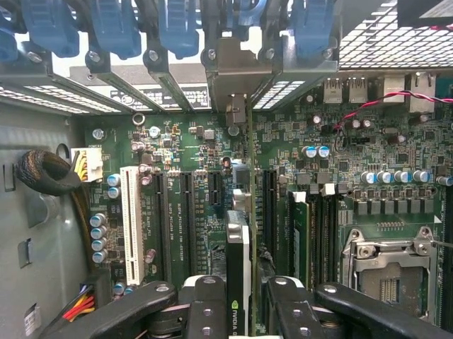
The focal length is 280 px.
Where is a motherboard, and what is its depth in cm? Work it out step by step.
Position in the image: (345, 201)
Endpoints: (93, 182), (445, 211)
Apparent span = sqrt((445 - 93)**2 + (211 - 182)**2) = 353 px
Actual span ~ 27.2 cm
Distance = focal length * actual span / apparent span = 280 * 27.2 / 353 = 21.6 cm
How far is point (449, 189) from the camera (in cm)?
21.4
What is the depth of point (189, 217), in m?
0.211
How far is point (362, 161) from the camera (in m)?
0.211
